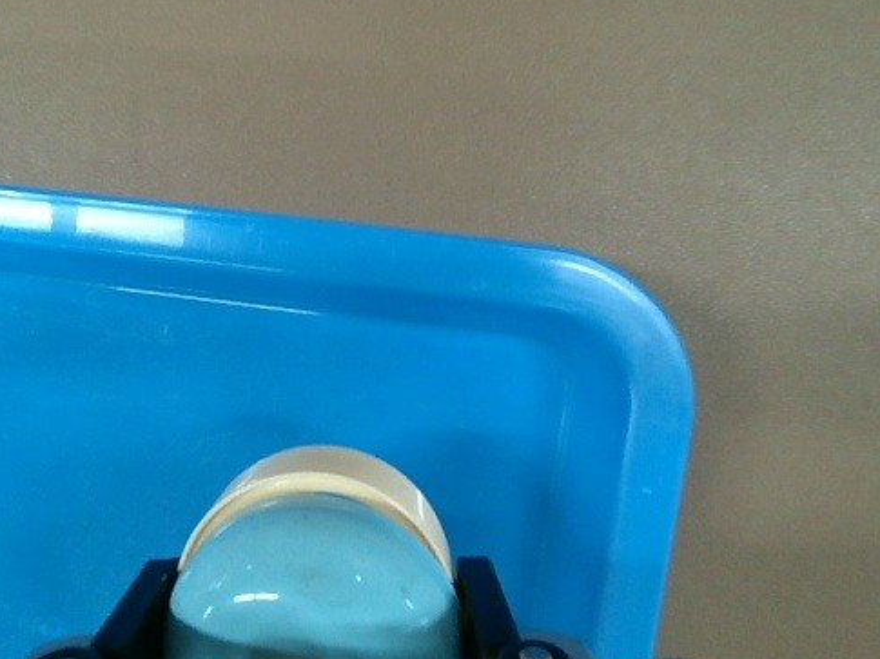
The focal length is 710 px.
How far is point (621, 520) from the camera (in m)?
0.164
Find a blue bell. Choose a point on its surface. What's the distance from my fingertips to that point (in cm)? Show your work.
Where the fingertips would meet: at (317, 587), depth ≈ 16.4 cm
Blue bell: at (316, 607), depth ≈ 11.9 cm
Forward = object depth − fingertip depth = 11.9 − 16.4 = -4.5 cm
Right of the fingertips ≈ 0.3 cm
Down from the fingertips ≈ -1.3 cm
Straight-line distance = √(forward² + right² + down²) = √((-4.5)² + 0.3² + (-1.3)²) = 4.7 cm
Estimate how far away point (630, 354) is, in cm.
15.9
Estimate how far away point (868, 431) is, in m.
0.184
